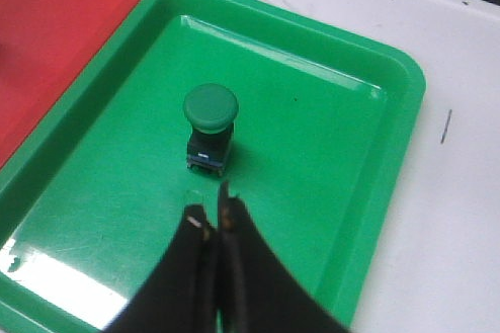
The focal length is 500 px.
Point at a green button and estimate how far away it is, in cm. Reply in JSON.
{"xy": [211, 106], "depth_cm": 34.0}
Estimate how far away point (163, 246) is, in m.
0.363
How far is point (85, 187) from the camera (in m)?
0.386
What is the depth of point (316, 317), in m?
0.070
